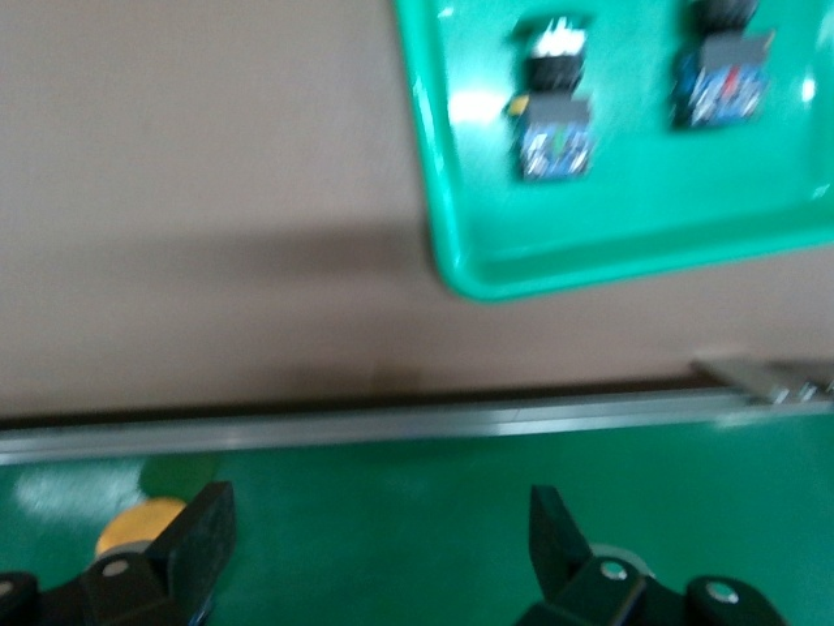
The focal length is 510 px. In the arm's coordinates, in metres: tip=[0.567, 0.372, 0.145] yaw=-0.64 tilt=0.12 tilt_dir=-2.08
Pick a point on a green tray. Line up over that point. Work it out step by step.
Green tray: at (667, 201)
Going straight down, the gripper lands at: (396, 355)
Gap right in the picture ~ 0.158 m
Gap up in the picture ~ 0.090 m
Picture right, in the arm's axes = (cos(yaw), sin(yaw)) = (cos(-0.64), sin(-0.64)) = (0.802, -0.597)
Picture up, in the arm's axes = (-sin(yaw), cos(yaw)) = (0.597, 0.802)
Move = gap right * picture right + gap up * picture up = 0.158 * (0.802, -0.597) + 0.090 * (0.597, 0.802) = (0.180, -0.022) m
New position = tip + move = (0.567, 0.372) + (0.180, -0.022) = (0.747, 0.350) m
Distance to move = sqrt(0.180**2 + (-0.022)**2) = 0.181 m
Lined up before the move (within 0.02 m)? 0.181 >= 0.02, so no
